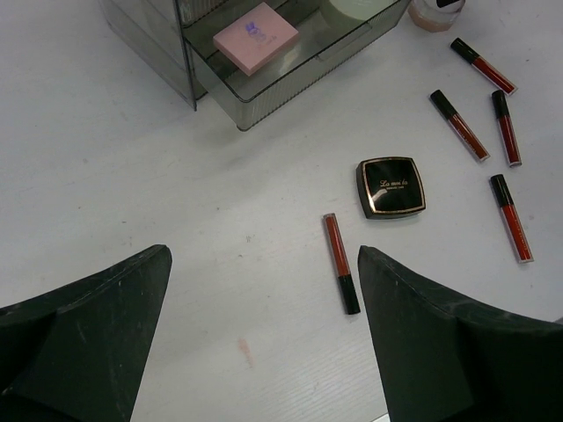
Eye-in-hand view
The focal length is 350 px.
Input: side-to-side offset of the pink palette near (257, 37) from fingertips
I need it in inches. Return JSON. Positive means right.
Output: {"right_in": -0.6}
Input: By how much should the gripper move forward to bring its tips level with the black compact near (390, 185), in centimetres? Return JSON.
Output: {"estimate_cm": 17.9}
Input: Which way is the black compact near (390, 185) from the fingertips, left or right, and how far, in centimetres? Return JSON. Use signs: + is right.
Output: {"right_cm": 12.8}
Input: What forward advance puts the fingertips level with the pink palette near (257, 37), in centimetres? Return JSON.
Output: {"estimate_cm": 27.7}
